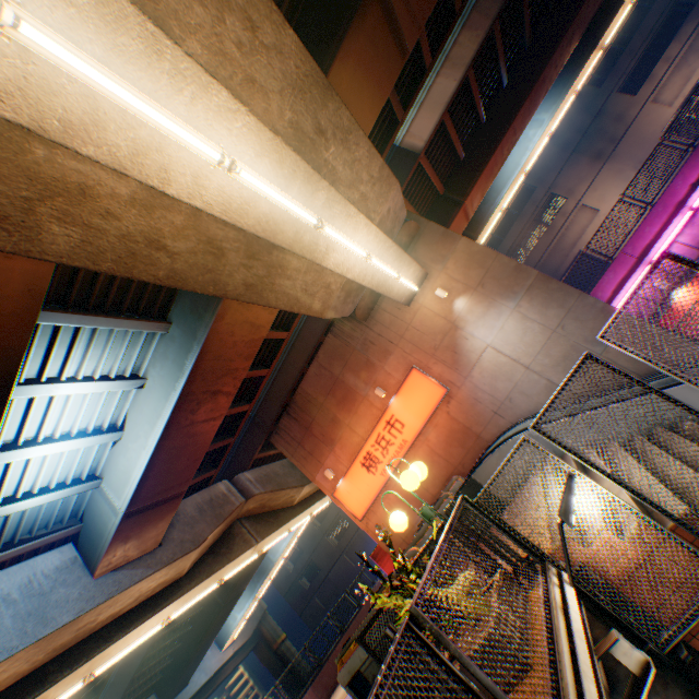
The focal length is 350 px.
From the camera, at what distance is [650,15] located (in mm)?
30891

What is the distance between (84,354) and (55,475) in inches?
149

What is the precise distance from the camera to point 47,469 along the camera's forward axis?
8.98 metres

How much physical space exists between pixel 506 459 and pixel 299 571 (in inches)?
1951

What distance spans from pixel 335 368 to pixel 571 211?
102ft

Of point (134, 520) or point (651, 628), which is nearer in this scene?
point (651, 628)

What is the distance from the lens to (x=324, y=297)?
33.0 ft

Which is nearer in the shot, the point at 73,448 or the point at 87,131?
the point at 87,131

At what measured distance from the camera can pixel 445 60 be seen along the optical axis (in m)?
13.9

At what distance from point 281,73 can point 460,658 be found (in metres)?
7.36

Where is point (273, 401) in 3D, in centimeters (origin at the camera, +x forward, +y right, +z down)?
(1716, -373, 255)

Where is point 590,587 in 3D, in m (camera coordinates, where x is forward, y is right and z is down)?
(4.19, 2.89, 2.85)

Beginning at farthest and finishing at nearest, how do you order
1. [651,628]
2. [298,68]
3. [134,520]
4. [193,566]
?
[193,566]
[134,520]
[298,68]
[651,628]

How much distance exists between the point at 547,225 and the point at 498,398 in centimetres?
2920

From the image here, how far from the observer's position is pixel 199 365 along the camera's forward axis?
29.0 ft

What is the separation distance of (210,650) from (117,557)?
2714cm

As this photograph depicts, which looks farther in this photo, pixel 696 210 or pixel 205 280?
pixel 696 210

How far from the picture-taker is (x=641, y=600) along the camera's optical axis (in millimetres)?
3953

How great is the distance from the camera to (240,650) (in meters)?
31.9

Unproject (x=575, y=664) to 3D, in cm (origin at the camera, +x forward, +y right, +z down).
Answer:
(317, 205, 286)

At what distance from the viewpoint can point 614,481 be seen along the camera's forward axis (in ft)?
13.4

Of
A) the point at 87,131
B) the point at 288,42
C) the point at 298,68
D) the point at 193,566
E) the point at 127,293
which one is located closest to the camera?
the point at 87,131

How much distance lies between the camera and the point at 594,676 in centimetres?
328
